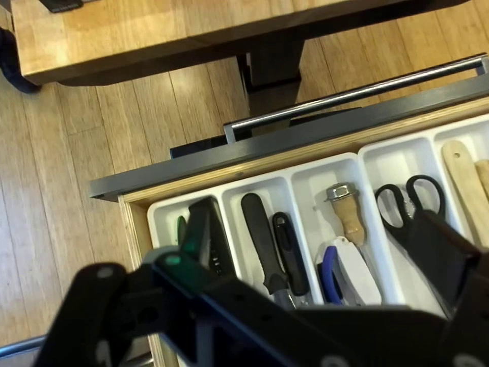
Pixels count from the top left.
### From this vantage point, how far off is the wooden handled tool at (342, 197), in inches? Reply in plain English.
18.9 inches or so.

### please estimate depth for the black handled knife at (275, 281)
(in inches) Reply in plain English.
The depth is 18.8 inches.

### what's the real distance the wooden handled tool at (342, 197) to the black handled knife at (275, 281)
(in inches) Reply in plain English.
Just about 5.4 inches.

